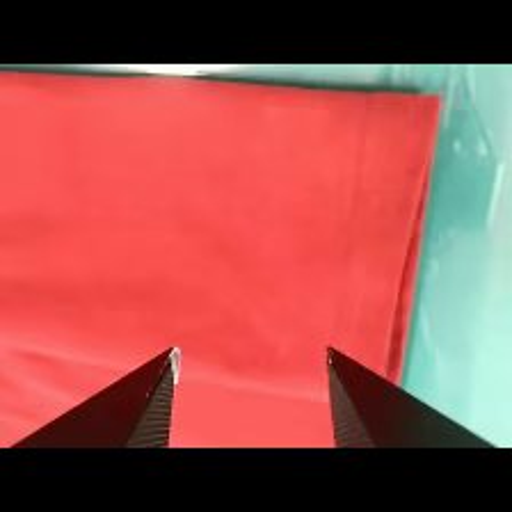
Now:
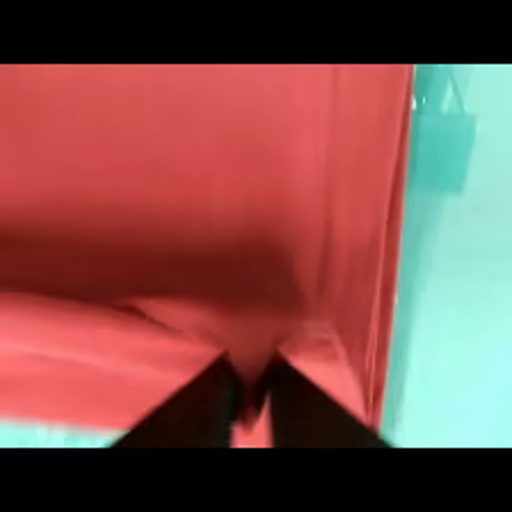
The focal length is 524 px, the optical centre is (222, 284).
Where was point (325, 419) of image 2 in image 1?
on the gripper
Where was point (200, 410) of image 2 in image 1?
on the gripper
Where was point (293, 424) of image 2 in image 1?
on the gripper
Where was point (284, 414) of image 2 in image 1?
on the gripper
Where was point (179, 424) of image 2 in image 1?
on the gripper
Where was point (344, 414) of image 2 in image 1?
on the gripper
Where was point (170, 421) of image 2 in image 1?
on the gripper
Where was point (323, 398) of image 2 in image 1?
on the gripper
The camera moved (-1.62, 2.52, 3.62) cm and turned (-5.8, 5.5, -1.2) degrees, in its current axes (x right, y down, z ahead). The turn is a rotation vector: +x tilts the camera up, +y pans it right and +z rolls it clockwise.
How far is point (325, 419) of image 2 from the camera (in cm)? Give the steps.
Same point in image 1: it moves with the camera, so can't triangulate
Depth by eye ≈ 11.7 cm
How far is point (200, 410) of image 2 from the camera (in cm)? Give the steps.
Same point in image 1: it moves with the camera, so can't triangulate
Depth by eye ≈ 12.0 cm
